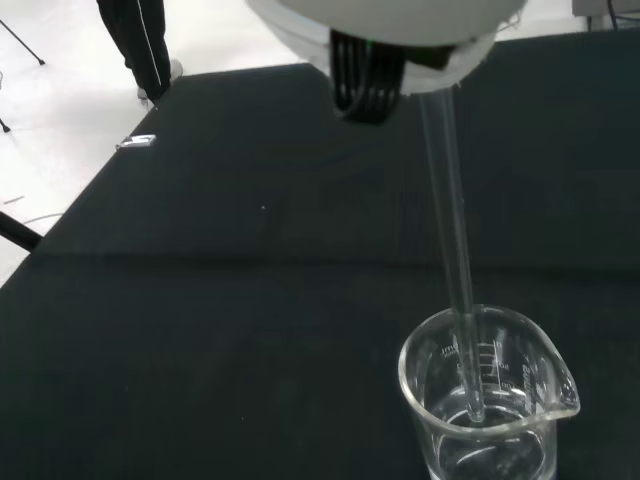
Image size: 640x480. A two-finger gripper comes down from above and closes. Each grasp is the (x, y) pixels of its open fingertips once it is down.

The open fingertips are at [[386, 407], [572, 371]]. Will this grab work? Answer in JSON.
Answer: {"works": true}

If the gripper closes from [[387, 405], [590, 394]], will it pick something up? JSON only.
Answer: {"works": true}

